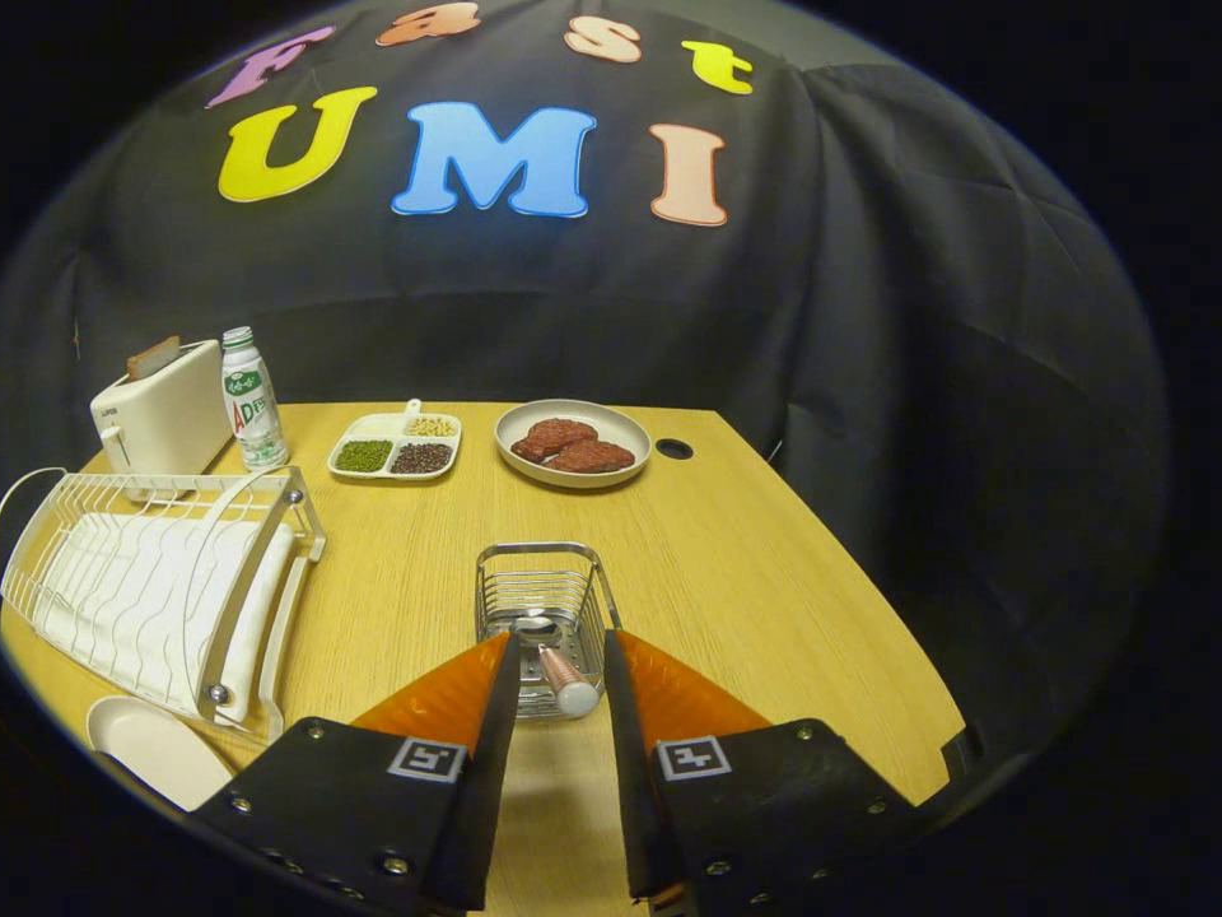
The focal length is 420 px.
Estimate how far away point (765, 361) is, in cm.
80.0
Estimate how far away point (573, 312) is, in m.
0.697
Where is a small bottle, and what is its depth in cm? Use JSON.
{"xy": [250, 396], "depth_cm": 34.2}
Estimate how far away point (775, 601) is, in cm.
31.6
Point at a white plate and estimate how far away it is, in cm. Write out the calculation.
Location: (618, 428)
Edges: (495, 431), (648, 456)
Span in the image = sqrt((648 - 495)^2 + (456 - 431)^2) = 155 px
Physical span ≈ 19.0 cm
Depth = focal length * physical span / span in the image = 420 * 19.0 / 155 = 51.5 cm
